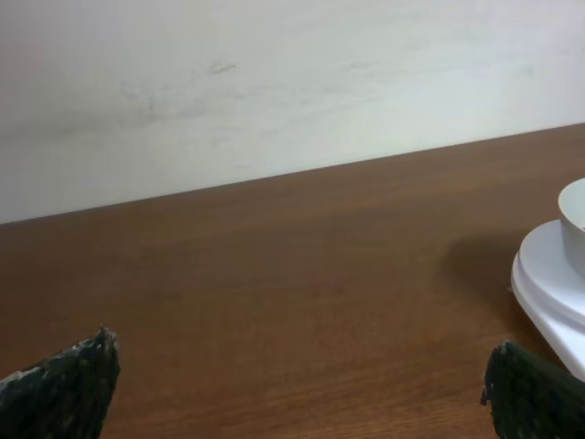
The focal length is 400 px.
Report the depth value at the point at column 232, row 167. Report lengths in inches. Roughly 24.6 inches from the viewpoint.
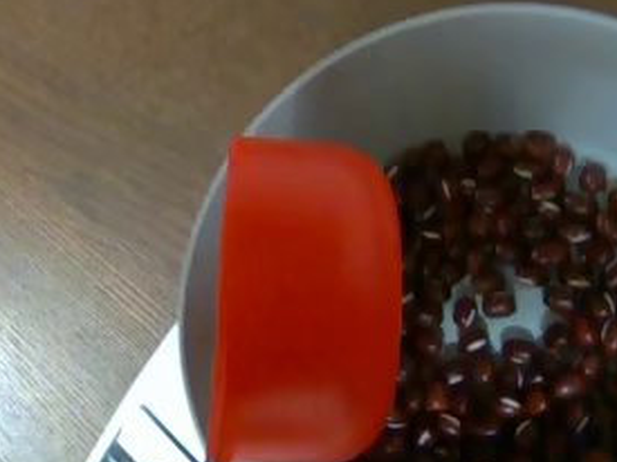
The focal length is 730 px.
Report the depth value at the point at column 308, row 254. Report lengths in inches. Roughly 4.3 inches from the viewpoint.
